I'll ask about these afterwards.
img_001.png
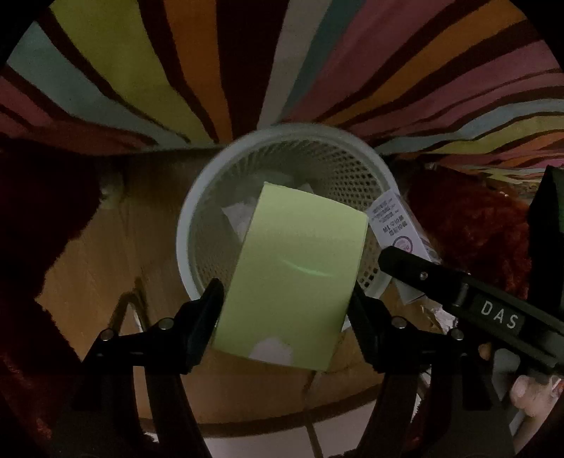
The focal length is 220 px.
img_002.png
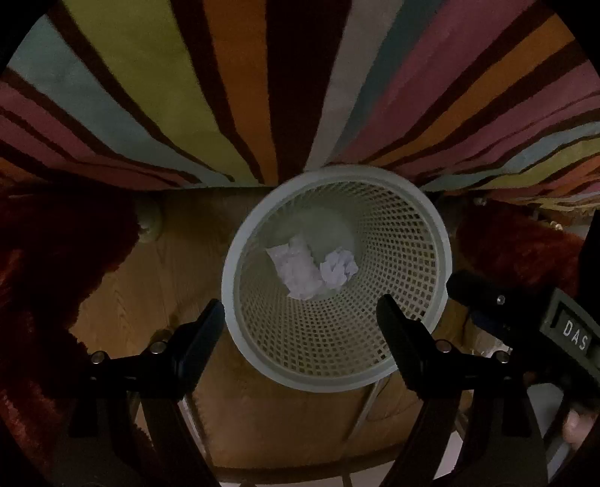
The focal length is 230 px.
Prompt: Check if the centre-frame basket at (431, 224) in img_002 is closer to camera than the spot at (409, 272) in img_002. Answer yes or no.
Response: yes

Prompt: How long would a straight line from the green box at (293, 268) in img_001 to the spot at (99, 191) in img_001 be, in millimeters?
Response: 289

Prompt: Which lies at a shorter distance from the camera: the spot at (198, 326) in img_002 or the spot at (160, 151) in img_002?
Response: spot at (198, 326) in img_002

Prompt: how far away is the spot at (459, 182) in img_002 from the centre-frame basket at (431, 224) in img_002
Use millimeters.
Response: 58

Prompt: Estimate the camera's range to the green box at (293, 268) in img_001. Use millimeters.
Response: 87

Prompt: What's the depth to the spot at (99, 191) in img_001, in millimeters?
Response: 213

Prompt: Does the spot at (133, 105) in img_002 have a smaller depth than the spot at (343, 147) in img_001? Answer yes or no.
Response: yes

